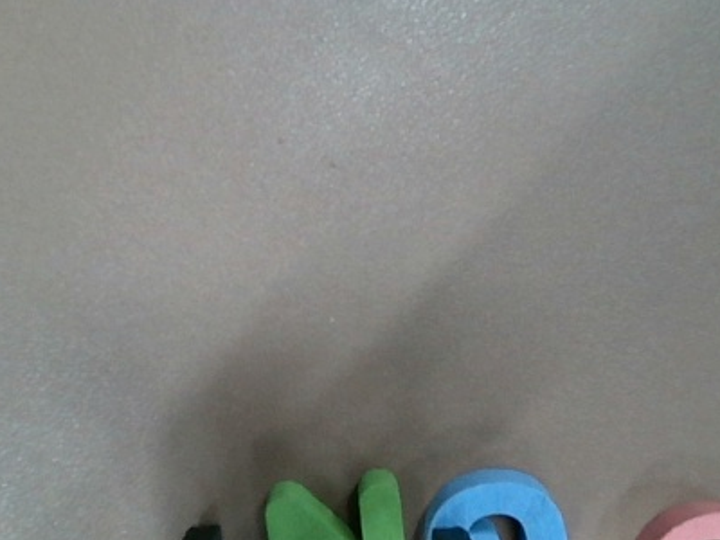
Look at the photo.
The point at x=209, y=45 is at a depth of 0.147 m.
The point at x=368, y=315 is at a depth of 0.153 m.
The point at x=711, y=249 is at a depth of 0.155 m.
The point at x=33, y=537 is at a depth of 0.154 m.
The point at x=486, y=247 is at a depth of 0.153 m.
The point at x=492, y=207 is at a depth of 0.152 m.
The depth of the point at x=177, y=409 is 0.153 m.
